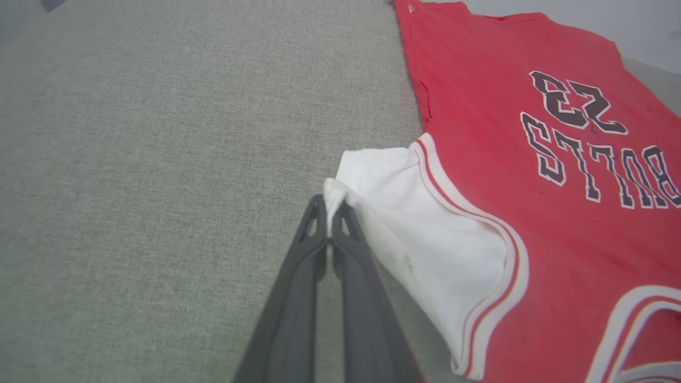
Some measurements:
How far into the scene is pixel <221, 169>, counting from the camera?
The depth of pixel <221, 169> is 16.5 cm.
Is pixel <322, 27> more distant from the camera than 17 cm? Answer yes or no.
yes
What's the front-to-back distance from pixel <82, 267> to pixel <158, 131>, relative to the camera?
The extra depth of pixel <158, 131> over pixel <82, 267> is 4.2 cm.
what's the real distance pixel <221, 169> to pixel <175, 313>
As the crow flies, pixel <221, 169> to pixel <175, 313> is 8.3 cm.
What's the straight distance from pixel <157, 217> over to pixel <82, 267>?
The distance from pixel <157, 217> to pixel <82, 267> is 4.4 cm.
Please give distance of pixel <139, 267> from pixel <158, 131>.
Pixel <158, 131> lies at a distance from pixel <139, 267> of about 9.0 cm.
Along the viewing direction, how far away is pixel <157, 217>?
The estimated depth of pixel <157, 217> from the camera is 14.7 cm.
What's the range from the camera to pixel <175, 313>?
Pixel <175, 313> appears at a camera distance of 12.9 cm.
